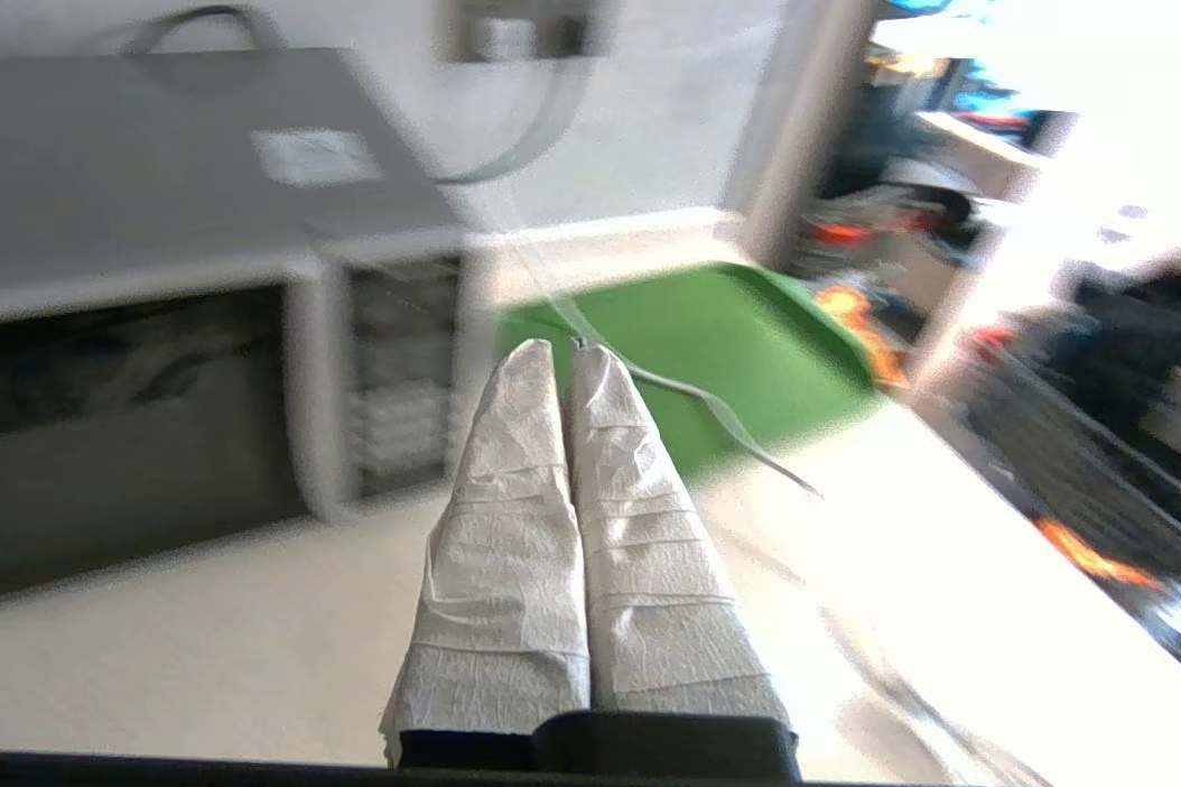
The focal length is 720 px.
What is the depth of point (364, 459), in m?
0.529
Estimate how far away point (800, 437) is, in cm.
74.6
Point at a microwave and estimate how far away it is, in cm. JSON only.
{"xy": [118, 261], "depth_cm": 36.8}
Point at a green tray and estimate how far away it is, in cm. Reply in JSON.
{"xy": [721, 323], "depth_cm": 85.0}
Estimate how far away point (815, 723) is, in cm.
55.1
